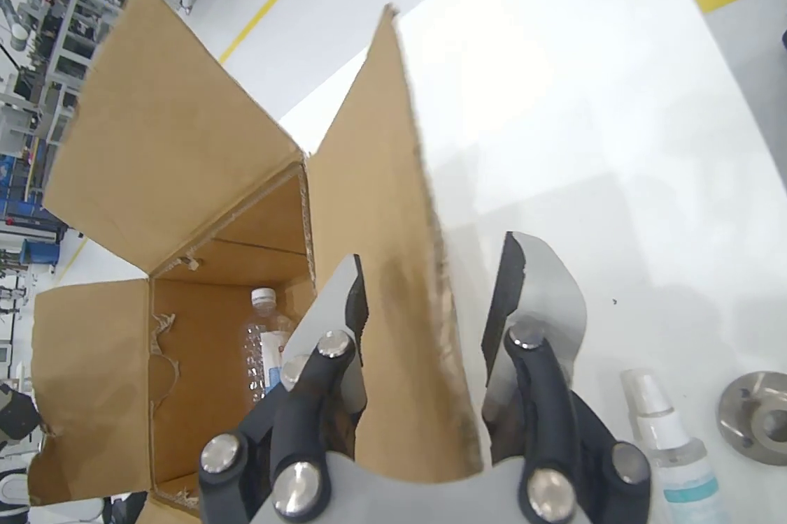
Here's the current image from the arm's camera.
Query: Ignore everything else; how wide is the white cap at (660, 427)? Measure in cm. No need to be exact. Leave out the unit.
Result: 2
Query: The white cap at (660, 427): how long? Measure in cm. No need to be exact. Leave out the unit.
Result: 5
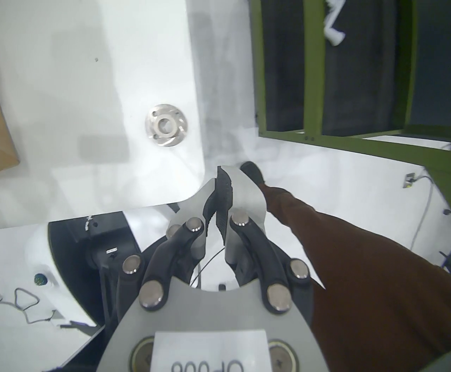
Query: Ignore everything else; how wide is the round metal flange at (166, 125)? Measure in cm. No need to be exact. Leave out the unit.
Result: 6
